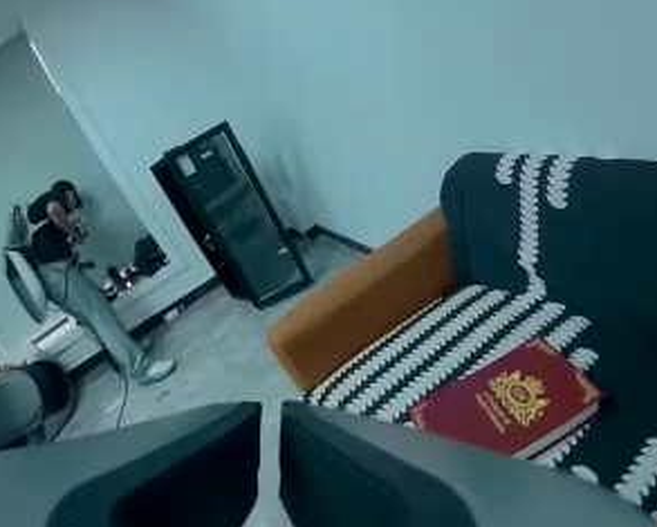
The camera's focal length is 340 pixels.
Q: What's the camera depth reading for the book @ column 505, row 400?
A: Roughly 1.7 feet.
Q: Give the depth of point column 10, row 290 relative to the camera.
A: Roughly 6.5 feet.
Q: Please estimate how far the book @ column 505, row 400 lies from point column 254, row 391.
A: Roughly 3.9 feet.
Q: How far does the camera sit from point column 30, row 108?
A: Roughly 5.6 feet.
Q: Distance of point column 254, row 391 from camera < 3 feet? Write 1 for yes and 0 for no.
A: 0
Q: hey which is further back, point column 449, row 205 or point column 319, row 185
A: Point column 319, row 185.
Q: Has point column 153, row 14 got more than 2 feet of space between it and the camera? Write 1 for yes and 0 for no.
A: 1
